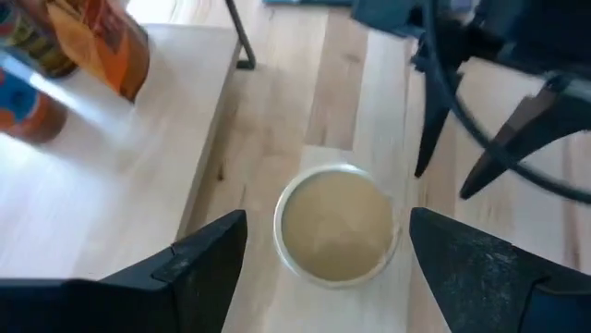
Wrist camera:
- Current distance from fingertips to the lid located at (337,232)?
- 1.4 in
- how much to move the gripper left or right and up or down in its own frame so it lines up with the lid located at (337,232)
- right 0.3 in and down 0.9 in
